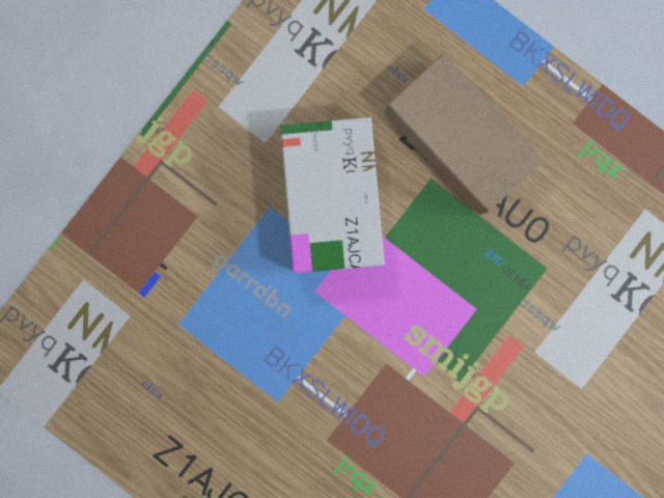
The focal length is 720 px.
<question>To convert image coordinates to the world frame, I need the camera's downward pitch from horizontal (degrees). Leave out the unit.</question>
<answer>89</answer>
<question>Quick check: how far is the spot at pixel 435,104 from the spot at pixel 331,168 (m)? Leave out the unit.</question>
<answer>0.067</answer>
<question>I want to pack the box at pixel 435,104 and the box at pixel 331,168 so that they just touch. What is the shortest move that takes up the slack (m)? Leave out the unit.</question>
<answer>0.012</answer>
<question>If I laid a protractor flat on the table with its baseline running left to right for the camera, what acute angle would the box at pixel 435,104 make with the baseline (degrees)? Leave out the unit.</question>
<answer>47</answer>
